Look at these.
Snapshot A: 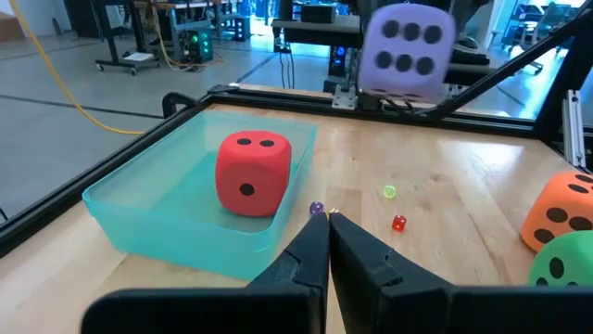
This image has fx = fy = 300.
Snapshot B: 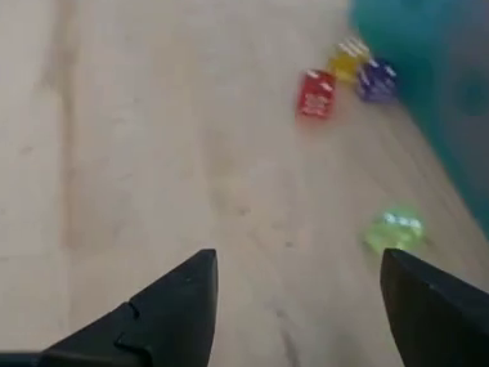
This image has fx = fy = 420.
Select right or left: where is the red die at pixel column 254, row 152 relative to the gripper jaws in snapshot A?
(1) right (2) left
2
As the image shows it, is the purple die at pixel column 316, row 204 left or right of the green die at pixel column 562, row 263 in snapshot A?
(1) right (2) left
2
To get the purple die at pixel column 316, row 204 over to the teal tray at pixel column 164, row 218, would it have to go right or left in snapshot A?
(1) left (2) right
1
